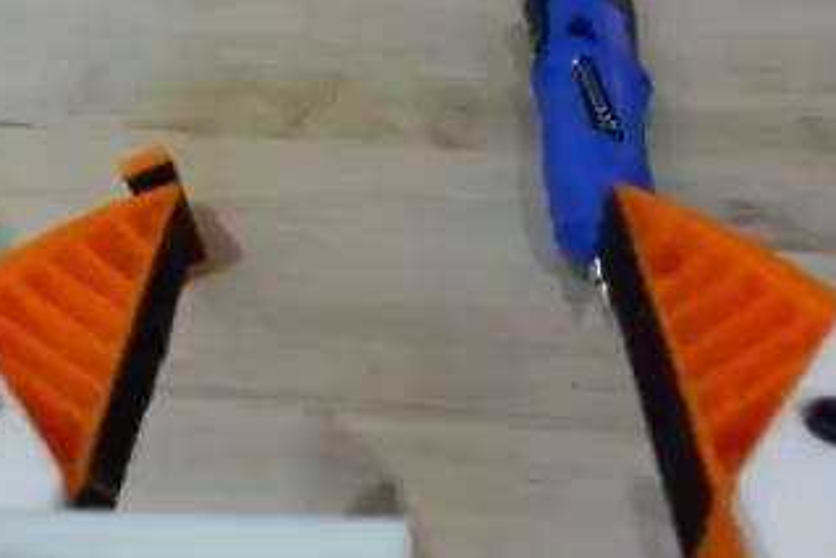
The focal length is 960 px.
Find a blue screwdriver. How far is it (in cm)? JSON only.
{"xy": [590, 85], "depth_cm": 43.6}
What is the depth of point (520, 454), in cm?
38.9
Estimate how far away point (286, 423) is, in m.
0.401
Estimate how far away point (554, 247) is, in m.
0.441
